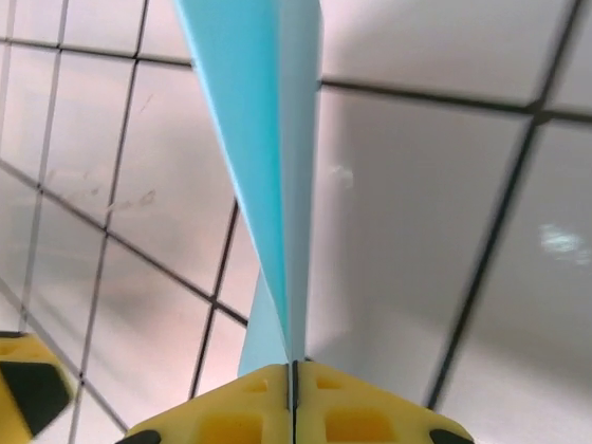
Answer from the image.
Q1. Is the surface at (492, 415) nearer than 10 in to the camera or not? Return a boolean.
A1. True

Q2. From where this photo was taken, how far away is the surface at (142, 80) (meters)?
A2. About 0.22 m

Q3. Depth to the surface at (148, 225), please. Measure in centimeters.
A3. About 22 cm

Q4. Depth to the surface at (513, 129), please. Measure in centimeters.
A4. About 12 cm

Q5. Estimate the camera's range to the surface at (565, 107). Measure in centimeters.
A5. About 11 cm

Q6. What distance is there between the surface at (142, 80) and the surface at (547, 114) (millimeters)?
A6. About 192 mm

